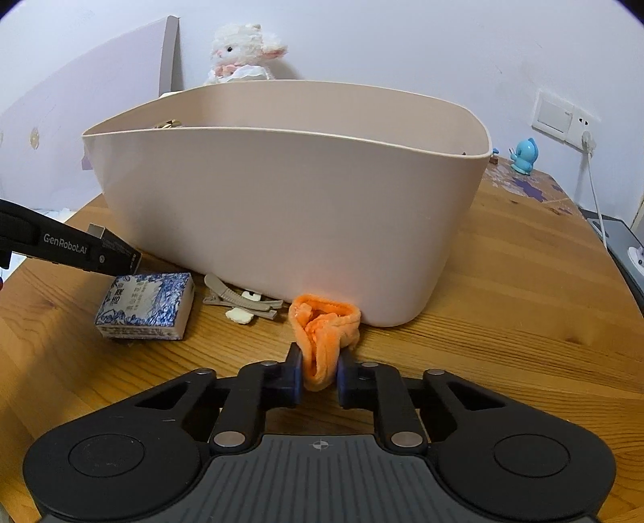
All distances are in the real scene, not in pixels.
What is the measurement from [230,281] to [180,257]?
0.044m

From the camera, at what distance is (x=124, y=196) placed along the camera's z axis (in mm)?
176

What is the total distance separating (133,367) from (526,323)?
28.0cm

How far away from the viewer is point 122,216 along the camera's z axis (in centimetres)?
20.0

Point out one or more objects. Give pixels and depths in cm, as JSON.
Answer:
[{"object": "blue-patterned box", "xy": [147, 305], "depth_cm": 16.5}, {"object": "blue figurine", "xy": [523, 155], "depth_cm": 42.0}, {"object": "orange cloth", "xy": [324, 334], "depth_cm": 12.6}]

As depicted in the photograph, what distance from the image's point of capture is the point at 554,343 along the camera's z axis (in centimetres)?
17.7

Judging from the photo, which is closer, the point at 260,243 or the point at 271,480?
the point at 271,480

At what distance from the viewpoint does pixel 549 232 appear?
29.6 centimetres

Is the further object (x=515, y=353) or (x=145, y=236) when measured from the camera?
(x=145, y=236)

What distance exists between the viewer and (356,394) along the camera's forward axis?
3.58 inches

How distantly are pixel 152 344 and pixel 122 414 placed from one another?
0.129 m

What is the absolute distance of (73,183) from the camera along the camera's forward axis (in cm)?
69.9

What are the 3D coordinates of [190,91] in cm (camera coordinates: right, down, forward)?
(-14.8, -21.6, 26.5)

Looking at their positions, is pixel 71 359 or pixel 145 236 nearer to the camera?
pixel 71 359

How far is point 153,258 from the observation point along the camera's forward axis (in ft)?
0.751

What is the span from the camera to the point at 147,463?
0.044 metres

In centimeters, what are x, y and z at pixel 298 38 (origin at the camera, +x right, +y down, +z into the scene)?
(-4.8, -48.4, 44.7)

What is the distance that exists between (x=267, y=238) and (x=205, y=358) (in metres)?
0.082
